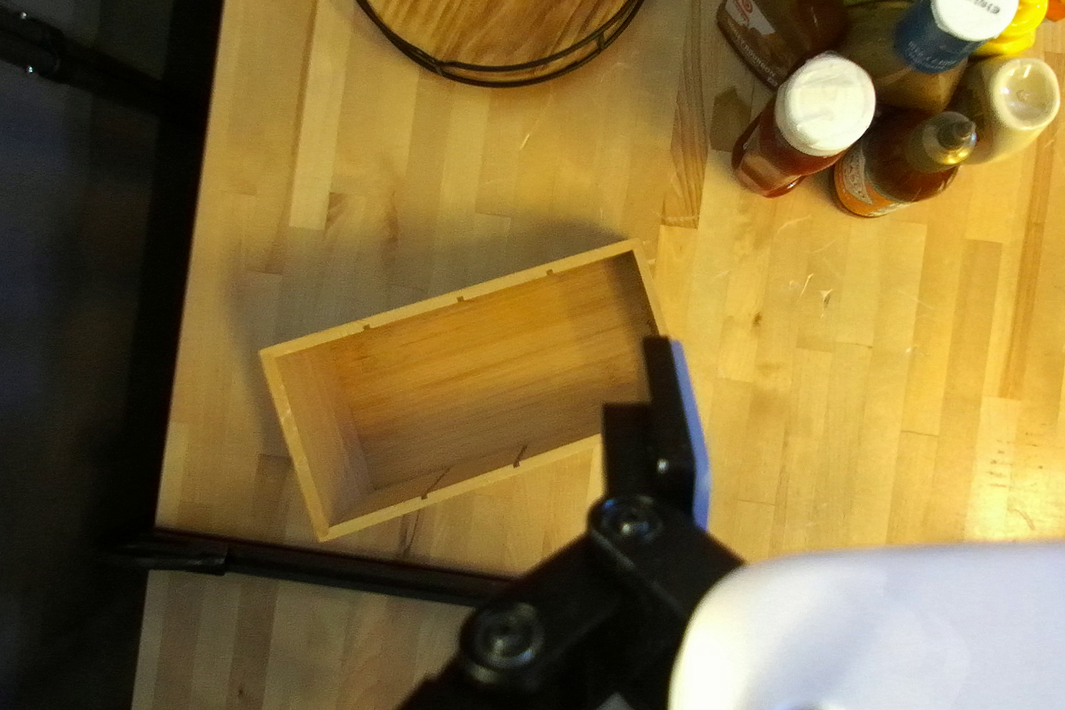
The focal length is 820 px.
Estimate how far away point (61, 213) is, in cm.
70.1
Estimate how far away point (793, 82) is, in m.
0.47
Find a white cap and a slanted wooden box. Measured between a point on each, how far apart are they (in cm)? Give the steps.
White cap: pixel (826, 94), depth ≈ 46.5 cm
Slanted wooden box: pixel (436, 395), depth ≈ 61.4 cm
Gap across the image ≈ 31.0 cm
Depth gap = 61.4 − 46.5 = 14.9 cm
Straight-line distance = √(gap across the image² + depth gap²) = √(31.0² + 14.9²) = 34.4 cm
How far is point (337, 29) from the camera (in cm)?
62.5
